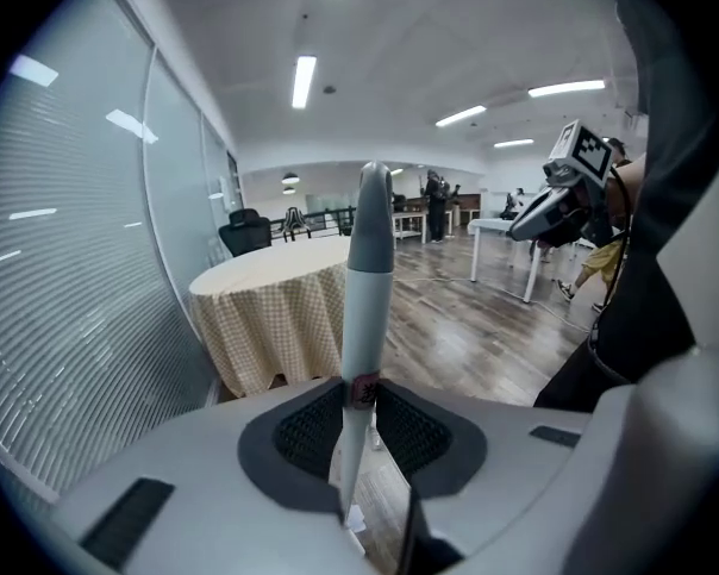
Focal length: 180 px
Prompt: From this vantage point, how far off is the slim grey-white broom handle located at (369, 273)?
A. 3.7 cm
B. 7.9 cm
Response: B

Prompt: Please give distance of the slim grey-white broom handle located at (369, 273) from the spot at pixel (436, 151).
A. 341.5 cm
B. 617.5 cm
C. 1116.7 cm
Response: B

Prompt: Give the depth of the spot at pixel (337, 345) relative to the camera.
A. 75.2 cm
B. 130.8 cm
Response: A

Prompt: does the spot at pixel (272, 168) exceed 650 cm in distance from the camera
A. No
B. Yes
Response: A

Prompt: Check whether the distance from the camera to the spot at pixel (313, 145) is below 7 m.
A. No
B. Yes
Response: B

